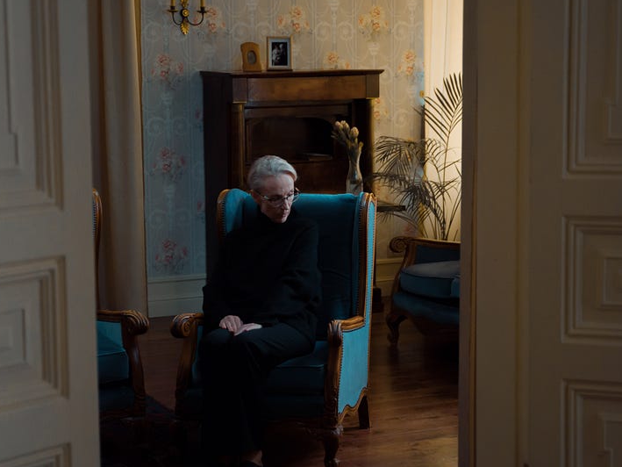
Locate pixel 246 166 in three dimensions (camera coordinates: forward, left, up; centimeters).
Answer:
(603, 37, 39)

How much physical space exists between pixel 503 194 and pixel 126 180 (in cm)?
383

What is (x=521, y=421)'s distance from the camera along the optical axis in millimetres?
2507

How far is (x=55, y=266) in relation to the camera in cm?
209

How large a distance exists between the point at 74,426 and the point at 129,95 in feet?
13.2

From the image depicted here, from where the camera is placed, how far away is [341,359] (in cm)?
385

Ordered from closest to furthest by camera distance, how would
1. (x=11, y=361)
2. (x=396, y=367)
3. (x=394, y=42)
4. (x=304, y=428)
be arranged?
(x=11, y=361)
(x=304, y=428)
(x=396, y=367)
(x=394, y=42)

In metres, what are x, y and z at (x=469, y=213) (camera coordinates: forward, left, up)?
(2.66, -0.41, 0.05)

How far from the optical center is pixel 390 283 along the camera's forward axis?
6953 mm

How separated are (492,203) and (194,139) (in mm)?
3974

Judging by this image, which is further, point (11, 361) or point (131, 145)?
point (131, 145)

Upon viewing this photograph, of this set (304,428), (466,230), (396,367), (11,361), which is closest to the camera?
(11,361)

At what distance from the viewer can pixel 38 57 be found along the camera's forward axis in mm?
2029

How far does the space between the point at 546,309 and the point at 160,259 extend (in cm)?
418

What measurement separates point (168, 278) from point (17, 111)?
171 inches

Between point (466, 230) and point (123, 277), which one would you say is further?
point (123, 277)

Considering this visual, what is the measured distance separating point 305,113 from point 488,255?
3.85 metres

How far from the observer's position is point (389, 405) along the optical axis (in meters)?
4.60

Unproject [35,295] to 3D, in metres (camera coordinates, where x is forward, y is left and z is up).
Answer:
(2.07, 0.55, -0.12)

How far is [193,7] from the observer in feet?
20.2

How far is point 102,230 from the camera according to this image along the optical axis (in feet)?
19.8

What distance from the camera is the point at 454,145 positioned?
6.69 metres

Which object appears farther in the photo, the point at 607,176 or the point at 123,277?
the point at 123,277
